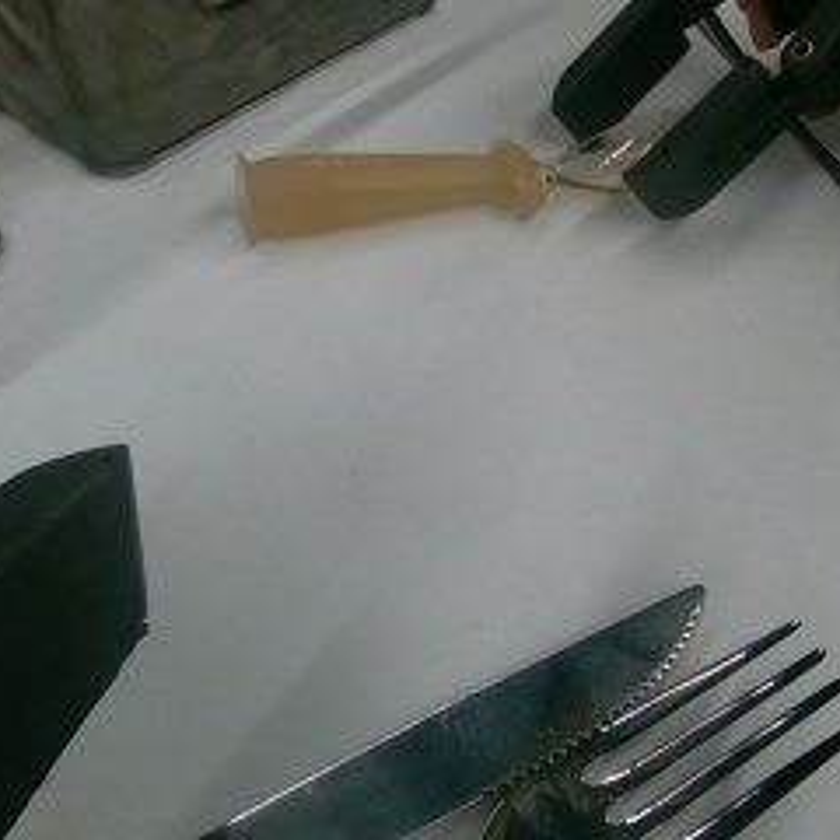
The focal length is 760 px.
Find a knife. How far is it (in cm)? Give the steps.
Pixel: (491, 740)
Edge pixels: (448, 704), (489, 789)
Apparent size = √((489 − 448)² + (789 − 704)²) = 94 px
Real size ≈ 1.4 cm
Distance = focal length × real size / apparent size = 760 × 1.4 / 94 = 11.3 cm
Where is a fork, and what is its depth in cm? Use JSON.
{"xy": [579, 799], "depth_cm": 11.8}
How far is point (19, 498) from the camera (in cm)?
7.6
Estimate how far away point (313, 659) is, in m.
0.129
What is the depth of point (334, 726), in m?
0.123
